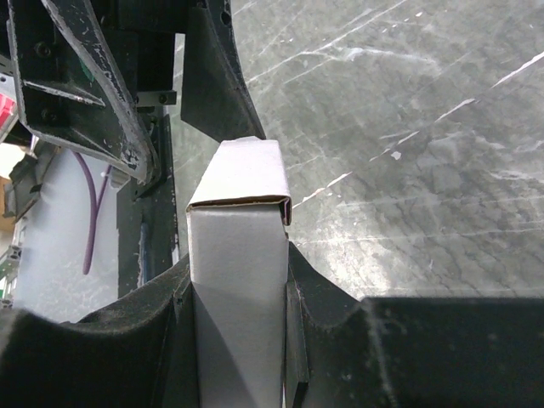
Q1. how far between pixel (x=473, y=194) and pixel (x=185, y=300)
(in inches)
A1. About 8.3 inches.

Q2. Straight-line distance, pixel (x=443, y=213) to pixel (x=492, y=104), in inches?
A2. About 3.2 inches.

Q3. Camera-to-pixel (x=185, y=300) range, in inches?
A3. About 3.7 inches.

